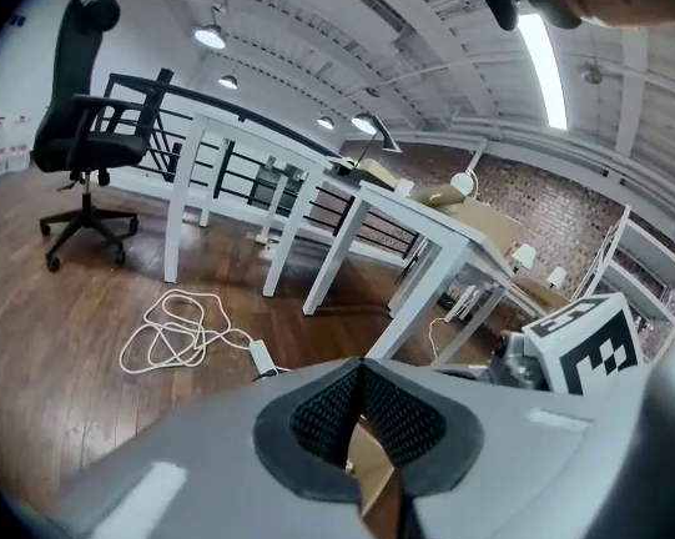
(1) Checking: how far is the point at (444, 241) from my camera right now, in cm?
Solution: Depth: 42.4 cm.
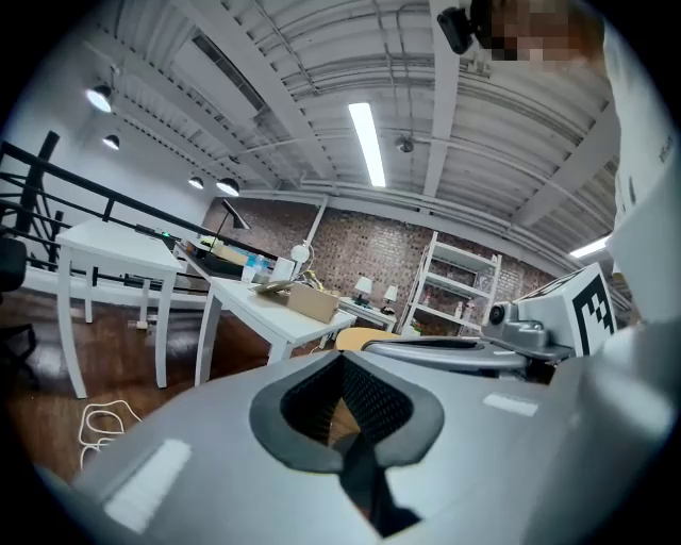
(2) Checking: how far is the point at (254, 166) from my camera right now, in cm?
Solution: Depth: 299.1 cm.
